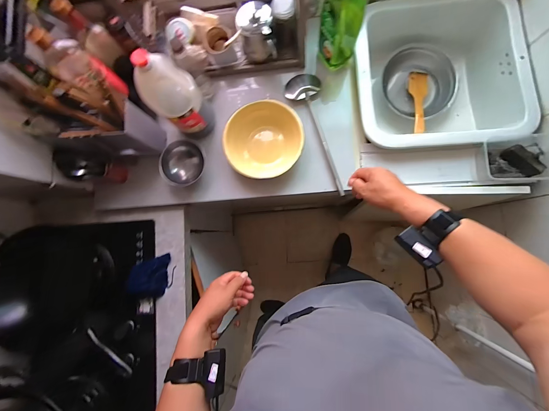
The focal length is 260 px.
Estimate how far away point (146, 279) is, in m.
0.741
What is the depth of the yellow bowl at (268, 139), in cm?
74.7
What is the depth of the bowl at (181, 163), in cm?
73.6
